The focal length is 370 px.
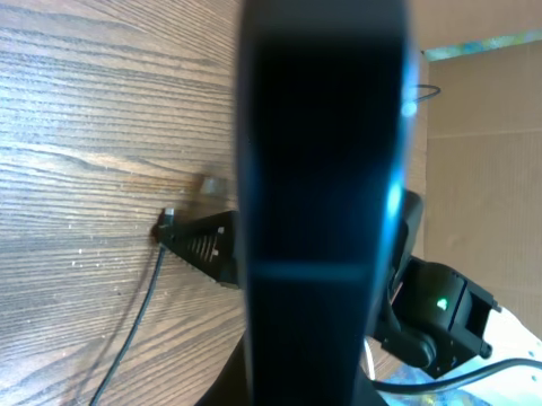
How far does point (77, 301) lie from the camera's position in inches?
12.19

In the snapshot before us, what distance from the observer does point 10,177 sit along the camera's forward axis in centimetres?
27.2

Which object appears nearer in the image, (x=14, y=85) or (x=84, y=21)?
(x=14, y=85)

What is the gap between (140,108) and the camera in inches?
13.69

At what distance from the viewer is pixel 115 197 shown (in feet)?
1.09

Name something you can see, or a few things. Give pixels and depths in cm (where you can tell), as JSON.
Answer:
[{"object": "cardboard wall", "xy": [532, 169], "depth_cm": 85.4}, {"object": "phone", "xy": [323, 169]}]

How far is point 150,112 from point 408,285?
28.3 centimetres

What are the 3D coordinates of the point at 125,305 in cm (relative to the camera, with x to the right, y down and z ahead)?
(-13.4, 9.5, 34.3)

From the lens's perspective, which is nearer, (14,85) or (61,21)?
(14,85)

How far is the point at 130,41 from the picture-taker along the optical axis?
0.34m

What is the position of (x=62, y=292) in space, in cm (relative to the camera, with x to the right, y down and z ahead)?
(-16.9, 7.3, 30.1)

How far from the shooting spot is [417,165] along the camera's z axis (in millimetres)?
940

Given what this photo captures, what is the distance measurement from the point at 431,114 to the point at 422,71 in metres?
0.12

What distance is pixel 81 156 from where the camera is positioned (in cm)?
30.9

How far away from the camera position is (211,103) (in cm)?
41.3

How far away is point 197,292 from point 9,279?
0.584ft

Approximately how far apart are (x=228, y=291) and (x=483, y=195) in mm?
775
